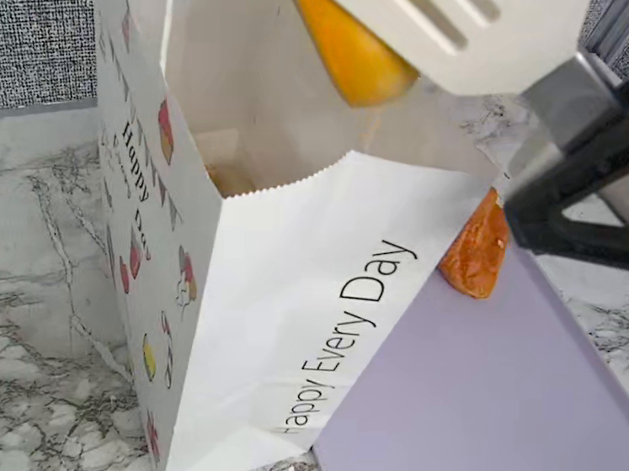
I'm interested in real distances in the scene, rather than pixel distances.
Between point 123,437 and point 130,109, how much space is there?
0.767 feet

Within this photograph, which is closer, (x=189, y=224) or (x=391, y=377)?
(x=189, y=224)

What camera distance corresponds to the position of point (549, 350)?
1.717ft

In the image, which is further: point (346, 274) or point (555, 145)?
point (346, 274)

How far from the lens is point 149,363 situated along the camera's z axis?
315 millimetres

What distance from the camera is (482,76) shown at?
0.161 m

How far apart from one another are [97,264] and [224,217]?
12.91 inches

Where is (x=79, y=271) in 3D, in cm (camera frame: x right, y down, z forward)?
(-19.9, 2.9, 44.9)

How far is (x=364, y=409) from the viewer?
443 mm

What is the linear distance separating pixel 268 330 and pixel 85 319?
0.772 feet

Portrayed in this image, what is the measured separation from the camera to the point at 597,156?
0.158m

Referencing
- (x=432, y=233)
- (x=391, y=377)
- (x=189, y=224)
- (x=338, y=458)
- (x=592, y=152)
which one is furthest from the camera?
(x=391, y=377)

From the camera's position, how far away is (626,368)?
0.539 meters

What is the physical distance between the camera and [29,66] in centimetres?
54.9

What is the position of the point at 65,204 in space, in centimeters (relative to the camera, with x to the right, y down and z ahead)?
(-22.9, -2.6, 48.5)

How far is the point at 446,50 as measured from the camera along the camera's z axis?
15.8 centimetres

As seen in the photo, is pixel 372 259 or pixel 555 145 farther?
pixel 372 259

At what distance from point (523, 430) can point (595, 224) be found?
0.337 meters

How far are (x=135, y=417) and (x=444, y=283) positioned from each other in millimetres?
295

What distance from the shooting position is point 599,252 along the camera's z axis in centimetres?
17.4

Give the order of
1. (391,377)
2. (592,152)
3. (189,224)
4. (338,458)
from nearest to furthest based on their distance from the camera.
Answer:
(592,152)
(189,224)
(338,458)
(391,377)

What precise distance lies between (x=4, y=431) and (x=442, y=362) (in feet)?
1.118

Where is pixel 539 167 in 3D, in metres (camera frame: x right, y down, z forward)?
(0.061, -0.018, 0.174)
